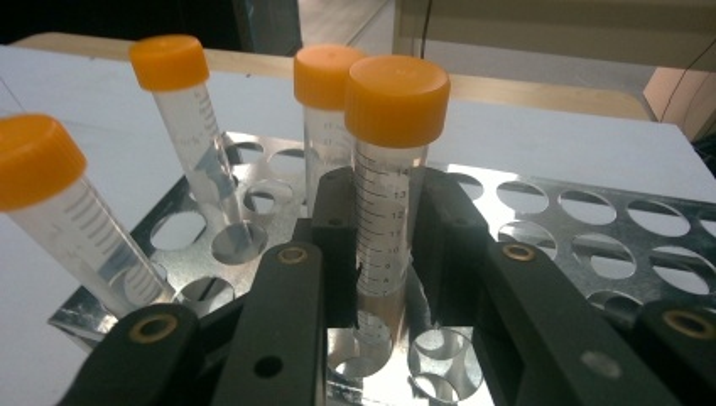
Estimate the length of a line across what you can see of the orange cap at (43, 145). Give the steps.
True size ~ 1.8 cm
Endpoints: (43, 115), (43, 200)
Size in pixels = 200 - 115 = 85 px
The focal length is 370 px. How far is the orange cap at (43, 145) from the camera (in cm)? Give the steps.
Distance = focal length * true size / size in pixels = 370 * 1.8 / 85 = 7.8 cm
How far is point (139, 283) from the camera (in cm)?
10.4
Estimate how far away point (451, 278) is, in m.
0.077
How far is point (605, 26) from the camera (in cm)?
120.3
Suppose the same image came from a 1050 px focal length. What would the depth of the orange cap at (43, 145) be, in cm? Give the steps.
Distance = focal length * true size / size in pixels = 1050 * 1.8 / 85 = 22.2 cm
